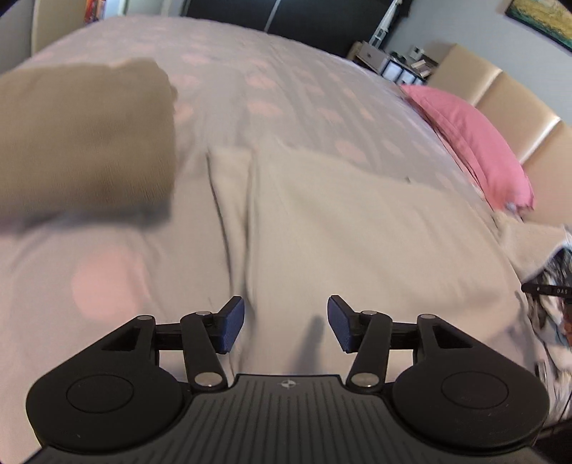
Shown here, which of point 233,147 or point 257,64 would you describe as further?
point 257,64

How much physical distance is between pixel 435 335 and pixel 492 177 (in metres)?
1.010

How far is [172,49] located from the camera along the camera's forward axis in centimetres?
54.1

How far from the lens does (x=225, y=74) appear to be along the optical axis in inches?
20.17

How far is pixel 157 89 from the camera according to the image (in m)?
0.261

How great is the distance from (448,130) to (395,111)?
0.272 m

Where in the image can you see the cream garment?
(357, 228)

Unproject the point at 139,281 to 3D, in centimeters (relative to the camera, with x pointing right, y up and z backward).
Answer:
(-12.2, -3.4, -19.7)

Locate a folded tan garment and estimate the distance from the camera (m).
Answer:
(82, 139), 0.179 m

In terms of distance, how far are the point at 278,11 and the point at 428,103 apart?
1.550 meters

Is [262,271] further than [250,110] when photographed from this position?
No

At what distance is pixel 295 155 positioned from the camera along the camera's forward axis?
15.33 inches

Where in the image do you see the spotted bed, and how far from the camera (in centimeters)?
(250,71), 57.0 centimeters

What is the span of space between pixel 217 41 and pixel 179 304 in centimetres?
87.9

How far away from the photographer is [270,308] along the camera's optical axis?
0.767 feet

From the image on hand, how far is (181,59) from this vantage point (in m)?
0.507

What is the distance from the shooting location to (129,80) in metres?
0.252

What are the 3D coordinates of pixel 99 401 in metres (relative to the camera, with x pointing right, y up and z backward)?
(-0.045, -0.039, -0.043)

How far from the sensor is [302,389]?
0.058 meters

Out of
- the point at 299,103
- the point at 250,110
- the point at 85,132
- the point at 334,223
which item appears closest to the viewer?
the point at 85,132
